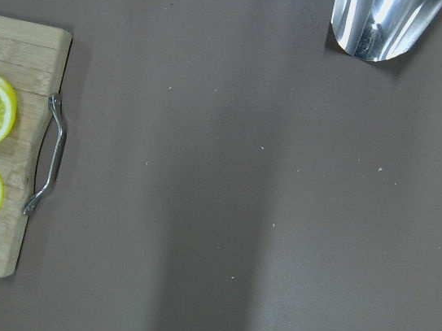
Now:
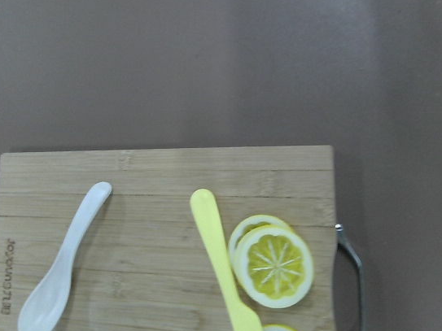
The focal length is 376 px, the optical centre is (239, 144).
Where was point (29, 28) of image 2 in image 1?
out of view
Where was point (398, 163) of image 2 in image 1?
[118, 59]
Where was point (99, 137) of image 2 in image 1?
out of view
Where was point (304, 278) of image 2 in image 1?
[1, 127]
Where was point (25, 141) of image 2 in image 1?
out of view
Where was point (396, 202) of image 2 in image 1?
[107, 90]
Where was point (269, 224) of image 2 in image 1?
out of view
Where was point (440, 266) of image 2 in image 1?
[124, 146]
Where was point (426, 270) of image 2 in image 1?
[113, 147]
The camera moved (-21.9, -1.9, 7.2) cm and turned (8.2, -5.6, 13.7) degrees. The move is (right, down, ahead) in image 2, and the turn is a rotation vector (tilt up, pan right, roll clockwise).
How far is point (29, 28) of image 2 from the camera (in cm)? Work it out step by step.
In image 1: out of view, so can't triangulate
Depth by eye ≈ 41.9 cm
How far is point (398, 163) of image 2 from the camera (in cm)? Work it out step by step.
In image 1: (118, 59)
Lens distortion: small
Without the rotation = (118, 59) rotated by (-8.2, 5.6, -13.7) degrees = (149, 140)
Shift in x = 149 - 398 = -249 px
Pixels from centre = 149 - 239 = -90 px
Depth = (focal length · move right - pixels from centre · move ahead) / shift = (376 · (-21.9) - (-90) · 7.2) / (-249) = (-8234.4 - (-648)) / (-249) = -7586.4 / (-249) = 30.5 cm
